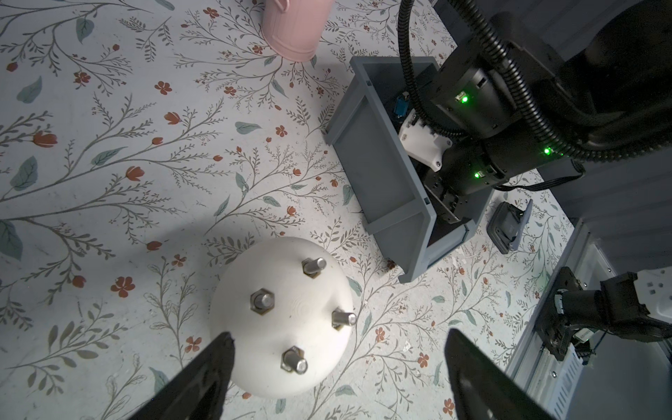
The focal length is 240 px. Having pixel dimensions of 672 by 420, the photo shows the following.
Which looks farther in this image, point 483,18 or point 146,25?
point 146,25

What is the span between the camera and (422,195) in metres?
0.246

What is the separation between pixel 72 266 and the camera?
0.203m

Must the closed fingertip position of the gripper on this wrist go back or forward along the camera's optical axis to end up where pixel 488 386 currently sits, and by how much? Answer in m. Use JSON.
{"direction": "back", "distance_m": 0.027}

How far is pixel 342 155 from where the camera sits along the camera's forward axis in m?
0.341

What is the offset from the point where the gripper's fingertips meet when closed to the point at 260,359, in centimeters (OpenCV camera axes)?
(-4.8, 3.9, 5.5)

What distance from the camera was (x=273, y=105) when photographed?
0.340 meters

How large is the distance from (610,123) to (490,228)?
1.058ft

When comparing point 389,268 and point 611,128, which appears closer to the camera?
point 611,128

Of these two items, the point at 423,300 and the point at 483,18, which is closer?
the point at 483,18

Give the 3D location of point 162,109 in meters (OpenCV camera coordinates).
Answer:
(-0.202, -0.109, 0.274)

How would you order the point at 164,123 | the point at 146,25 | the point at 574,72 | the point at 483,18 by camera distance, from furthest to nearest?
the point at 146,25
the point at 164,123
the point at 574,72
the point at 483,18

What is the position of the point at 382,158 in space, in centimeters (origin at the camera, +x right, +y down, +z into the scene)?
(5.5, -5.6, 27.8)

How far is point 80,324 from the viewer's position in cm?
19.5

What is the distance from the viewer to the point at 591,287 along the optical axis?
1.820ft

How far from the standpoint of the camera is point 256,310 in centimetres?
15.4

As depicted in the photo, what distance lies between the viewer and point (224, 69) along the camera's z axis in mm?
324

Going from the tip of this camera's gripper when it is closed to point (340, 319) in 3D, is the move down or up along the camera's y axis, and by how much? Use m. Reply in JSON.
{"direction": "down", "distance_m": 0.021}

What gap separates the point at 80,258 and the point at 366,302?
11.55 inches

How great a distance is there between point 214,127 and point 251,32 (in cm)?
17.6

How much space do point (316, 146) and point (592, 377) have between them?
0.662 meters

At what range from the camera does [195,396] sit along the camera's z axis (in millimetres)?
70

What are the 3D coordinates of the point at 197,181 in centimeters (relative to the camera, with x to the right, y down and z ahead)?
(-15.7, -3.0, 26.6)

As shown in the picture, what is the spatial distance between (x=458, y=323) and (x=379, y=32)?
1.809ft

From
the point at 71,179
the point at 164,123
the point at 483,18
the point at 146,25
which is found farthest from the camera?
the point at 146,25

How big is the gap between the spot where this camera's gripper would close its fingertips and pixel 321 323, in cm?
7.1

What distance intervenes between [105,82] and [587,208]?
100.2 cm
